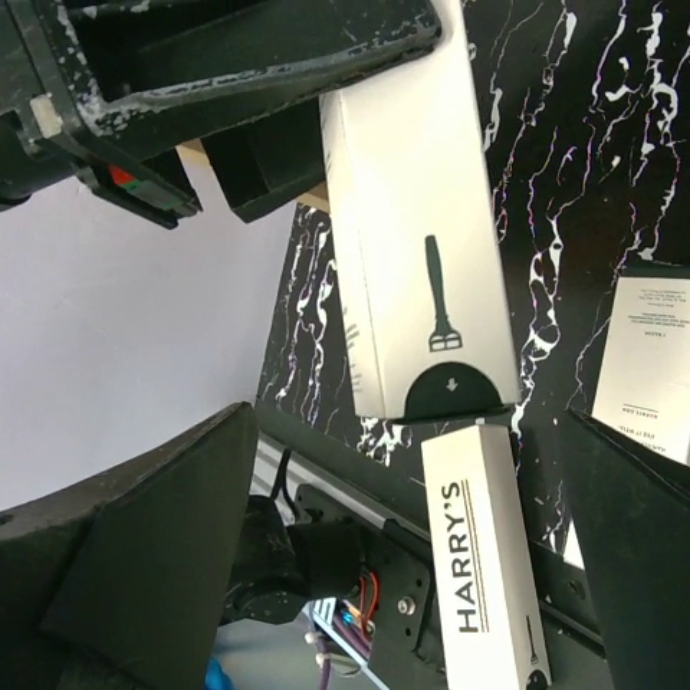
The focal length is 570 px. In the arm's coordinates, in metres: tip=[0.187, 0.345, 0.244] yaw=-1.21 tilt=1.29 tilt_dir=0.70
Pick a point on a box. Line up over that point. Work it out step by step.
Box: at (485, 585)
Spot straight below the gripper: (400, 424)
Error right in the image ≈ -0.145 m (measured parallel to the ground, though from here the point appears right of the landing spot)
Error up in the image ≈ -0.072 m
Image right, in the arm's axes = (cos(yaw), sin(yaw)) = (cos(-1.21), sin(-1.21)) = (0.353, -0.936)
Image up, in the arm's axes = (-sin(yaw), cos(yaw)) = (0.936, 0.353)
Move = error right * image right + error up * image up = -0.145 * (0.353, -0.936) + (-0.072) * (0.936, 0.353) = (-0.119, 0.110) m
Goal = tip + move = (0.187, 0.345) + (-0.119, 0.110) = (0.068, 0.455) m
Length of the move = sqrt((-0.119)^2 + 0.110^2) = 0.162 m
Already lined up (within 0.02 m)? 0.162 >= 0.02, so no
